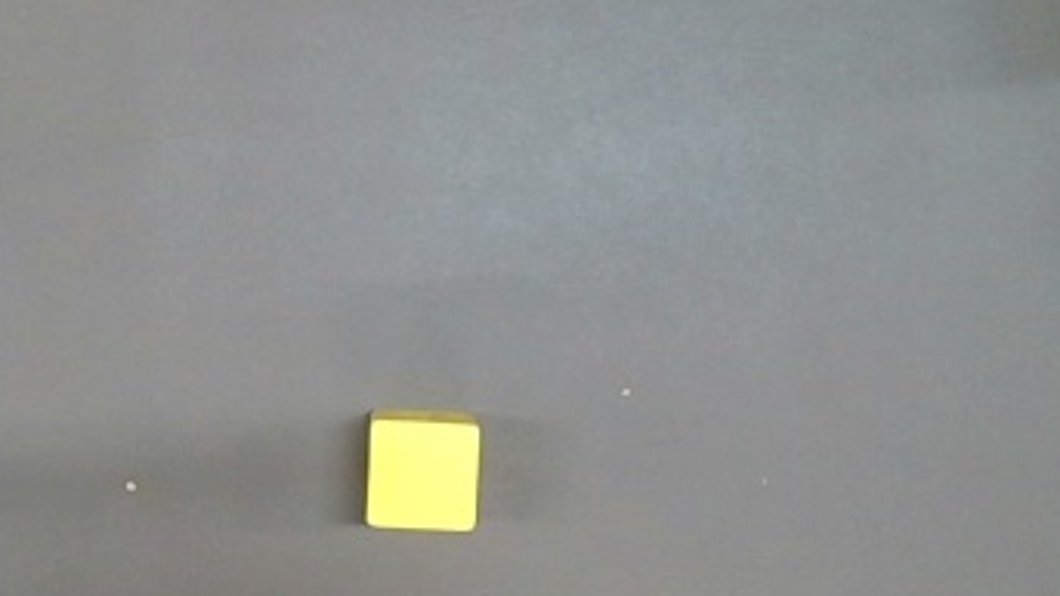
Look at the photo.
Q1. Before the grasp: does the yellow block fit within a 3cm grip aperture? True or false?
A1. False

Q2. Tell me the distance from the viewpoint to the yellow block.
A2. 54.0cm

